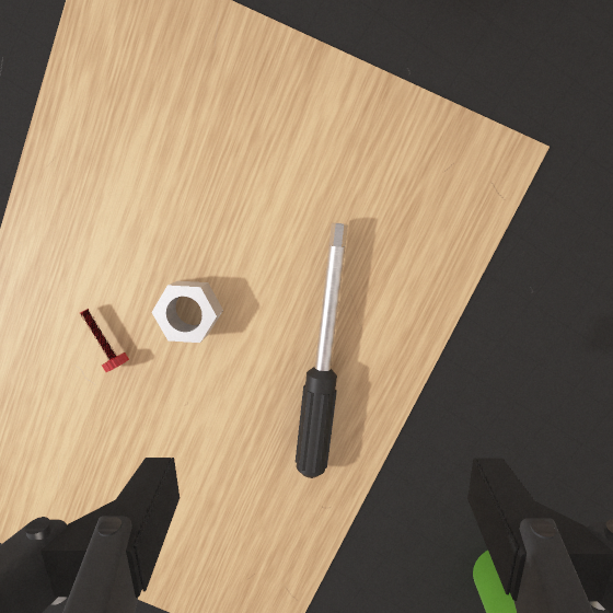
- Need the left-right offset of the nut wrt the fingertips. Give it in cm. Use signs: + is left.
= +7
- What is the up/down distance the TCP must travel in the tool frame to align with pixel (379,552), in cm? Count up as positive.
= -12
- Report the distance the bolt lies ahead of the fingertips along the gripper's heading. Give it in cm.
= 10
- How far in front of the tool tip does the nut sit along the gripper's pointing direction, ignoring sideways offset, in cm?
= 10
